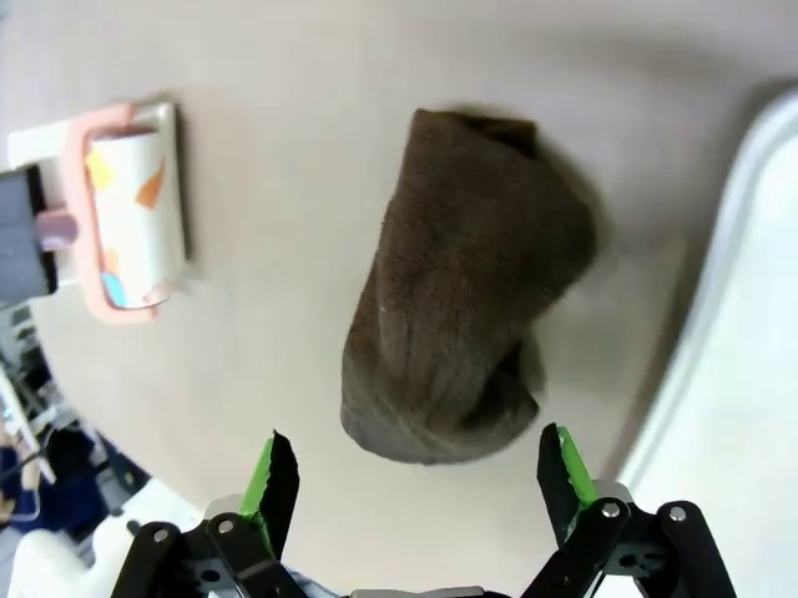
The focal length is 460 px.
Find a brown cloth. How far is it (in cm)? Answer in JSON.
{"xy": [489, 237], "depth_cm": 14.5}
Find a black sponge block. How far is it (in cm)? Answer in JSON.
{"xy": [26, 267], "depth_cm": 21.5}
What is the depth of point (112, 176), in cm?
21.0
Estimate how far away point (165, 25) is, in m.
0.219
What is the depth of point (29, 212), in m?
0.202
